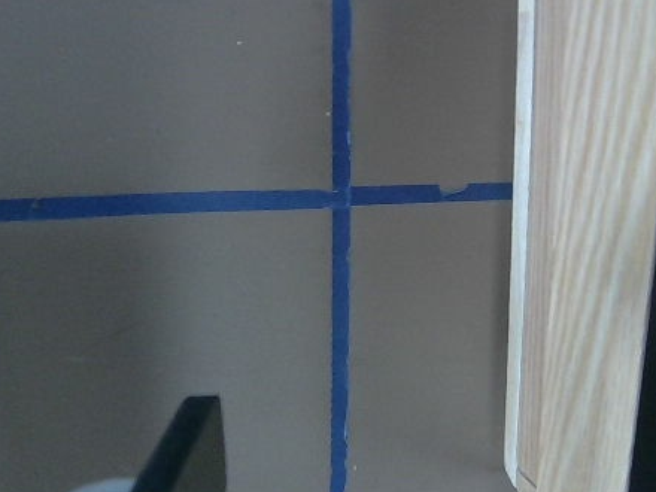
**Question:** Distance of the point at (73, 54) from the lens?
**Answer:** Around 11.7 in

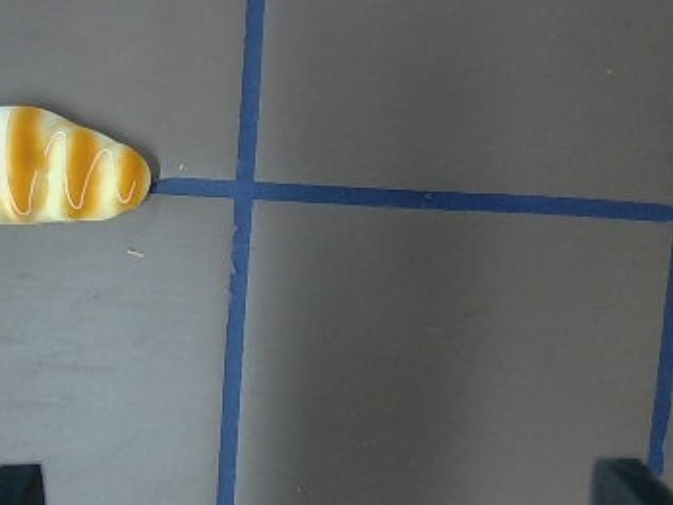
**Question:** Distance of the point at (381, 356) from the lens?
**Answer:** Around 19.1 in

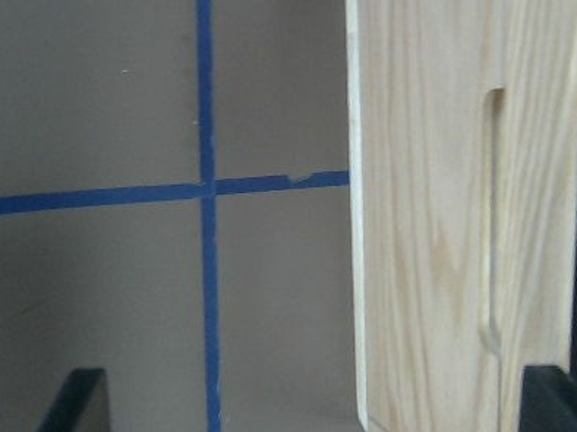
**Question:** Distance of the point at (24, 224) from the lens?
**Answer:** Around 14.8 in

